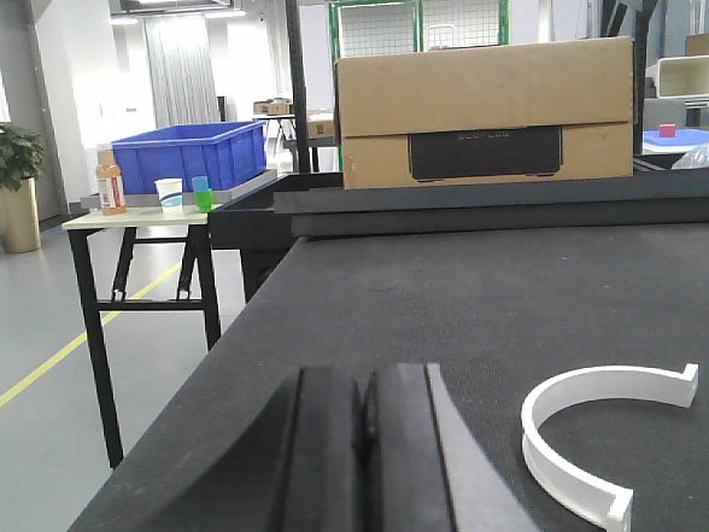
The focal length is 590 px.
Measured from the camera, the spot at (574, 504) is 13 in away.
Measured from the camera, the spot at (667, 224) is 36 in away.
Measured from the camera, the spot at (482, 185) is 39 in away.
